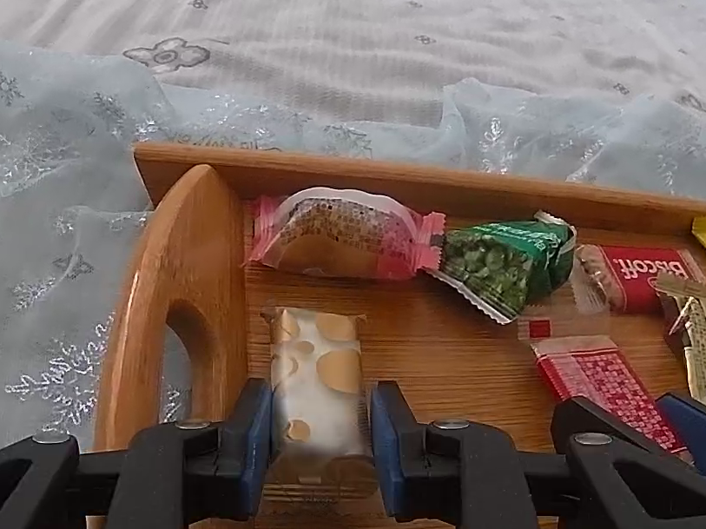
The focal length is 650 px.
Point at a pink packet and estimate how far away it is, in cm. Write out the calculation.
Location: (339, 239)
Opposite edges: (343, 278), (351, 189)
Size in the image = sqrt((351 - 343)**2 + (278 - 189)**2) = 89 px
True size ~ 3.1 cm
Distance = focal length * true size / size in the image = 650 * 3.1 / 89 = 22.6 cm
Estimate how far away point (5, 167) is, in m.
0.237
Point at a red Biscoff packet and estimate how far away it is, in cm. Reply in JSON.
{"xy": [648, 278], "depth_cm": 24.7}
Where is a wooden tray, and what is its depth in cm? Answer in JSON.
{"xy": [192, 265], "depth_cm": 19.1}
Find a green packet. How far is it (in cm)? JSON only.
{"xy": [504, 261], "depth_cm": 21.8}
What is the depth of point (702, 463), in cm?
16.4
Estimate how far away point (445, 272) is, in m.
0.226
